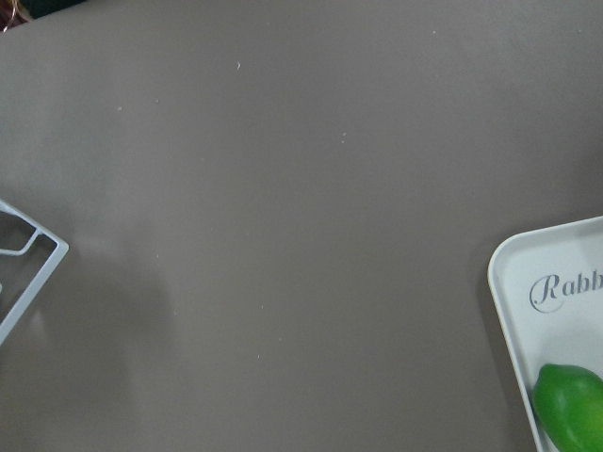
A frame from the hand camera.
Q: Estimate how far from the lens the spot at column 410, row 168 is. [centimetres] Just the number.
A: 38.0
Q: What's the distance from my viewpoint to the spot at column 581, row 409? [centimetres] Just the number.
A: 29.1
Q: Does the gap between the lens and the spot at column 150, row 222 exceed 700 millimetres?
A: no
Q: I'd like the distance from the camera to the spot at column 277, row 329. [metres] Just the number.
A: 0.357
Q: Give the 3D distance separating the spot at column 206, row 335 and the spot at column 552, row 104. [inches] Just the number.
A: 14.1
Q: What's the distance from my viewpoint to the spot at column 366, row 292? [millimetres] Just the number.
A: 359
